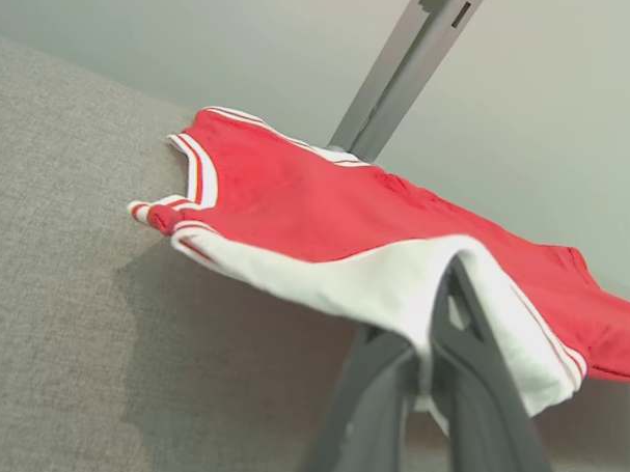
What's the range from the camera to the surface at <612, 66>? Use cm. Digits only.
66.7
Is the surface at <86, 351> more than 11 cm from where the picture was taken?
yes
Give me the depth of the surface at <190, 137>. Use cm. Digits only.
36.2
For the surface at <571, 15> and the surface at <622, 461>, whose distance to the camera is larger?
surface at <571, 15>
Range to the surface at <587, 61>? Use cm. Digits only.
66.3
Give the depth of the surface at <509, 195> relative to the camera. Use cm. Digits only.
81.4
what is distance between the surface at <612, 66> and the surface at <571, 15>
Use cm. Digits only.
11.3
